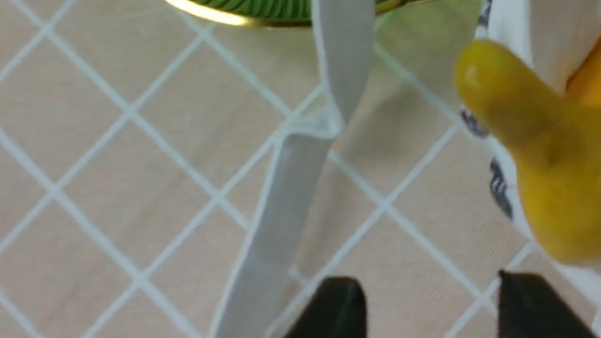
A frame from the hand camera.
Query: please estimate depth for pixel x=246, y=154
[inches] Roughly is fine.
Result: 12 in.
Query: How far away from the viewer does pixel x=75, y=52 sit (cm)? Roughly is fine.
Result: 30 cm.
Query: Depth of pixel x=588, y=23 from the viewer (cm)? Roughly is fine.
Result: 22 cm.
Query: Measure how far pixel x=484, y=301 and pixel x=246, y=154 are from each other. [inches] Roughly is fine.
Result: 4 in.
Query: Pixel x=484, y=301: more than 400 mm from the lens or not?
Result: No.
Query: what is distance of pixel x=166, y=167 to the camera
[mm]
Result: 297 mm.
